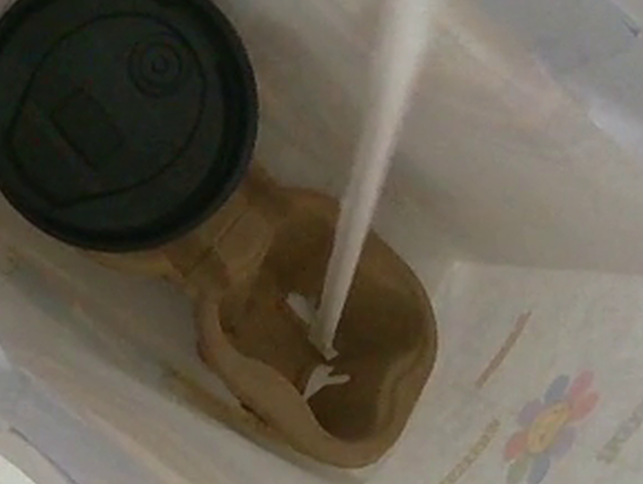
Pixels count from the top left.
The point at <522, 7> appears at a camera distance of 7.1 inches.
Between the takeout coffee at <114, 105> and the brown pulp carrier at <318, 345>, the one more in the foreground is the takeout coffee.
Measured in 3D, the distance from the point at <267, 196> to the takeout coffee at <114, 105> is 5.0 inches.
